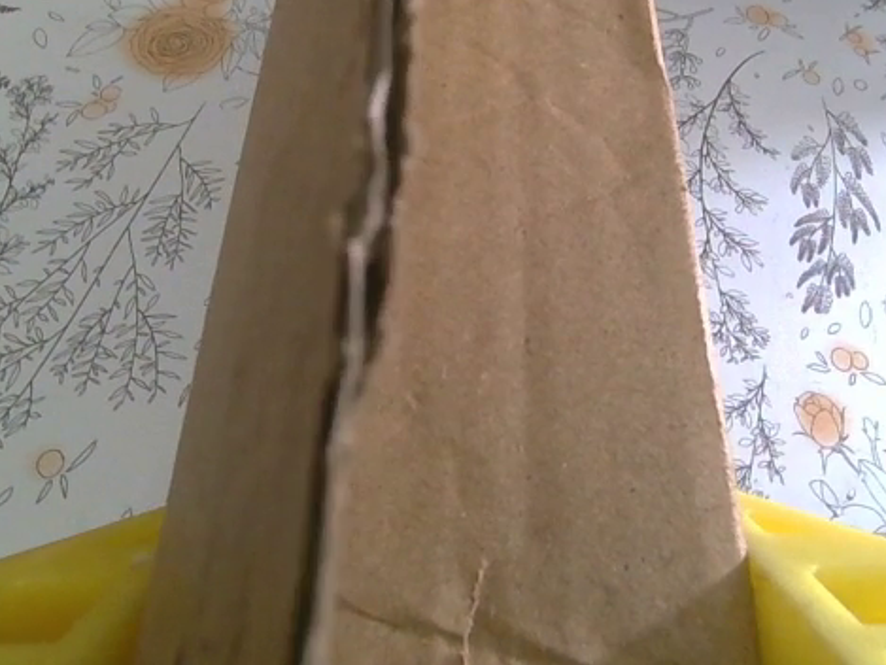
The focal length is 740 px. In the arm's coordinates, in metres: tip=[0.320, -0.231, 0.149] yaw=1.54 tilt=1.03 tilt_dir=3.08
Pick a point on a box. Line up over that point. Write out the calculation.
Box: at (452, 488)
Going straight down, the gripper lands at: (458, 531)
Offset right in the image ≈ -0.002 m
Offset up in the image ≈ -0.002 m
Image right, in the arm's axes = (cos(yaw), sin(yaw)) = (cos(1.54), sin(1.54)) = (0.031, 1.000)
Image up, in the arm's axes = (-sin(yaw), cos(yaw)) = (-1.000, 0.031)
Move = offset right × image right + offset up × image up = -0.002 × (0.031, 1.000) + (-0.002) × (-1.000, 0.031) = (0.002, -0.002) m
Target = tip + move = (0.320, -0.231) + (0.002, -0.002) = (0.322, -0.233) m
Length of the move = √(0.002² + (-0.002)²) = 0.003 m
Lined up before the move (within 0.02 m)? 0.003 < 0.02, so yes
